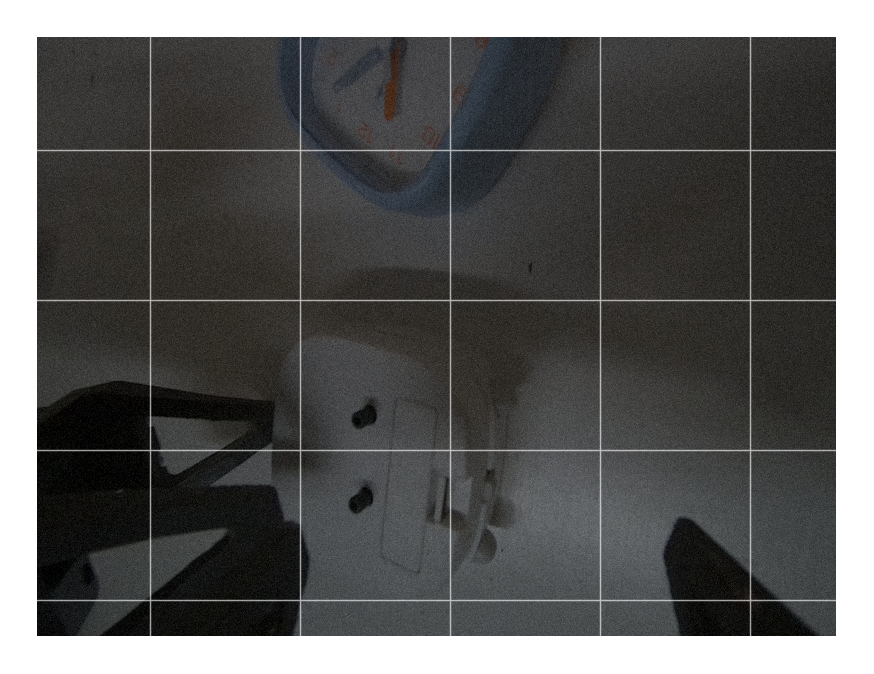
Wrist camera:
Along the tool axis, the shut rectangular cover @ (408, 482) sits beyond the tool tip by 0.039m.
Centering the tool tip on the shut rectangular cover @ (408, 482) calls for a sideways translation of 0.027m left.
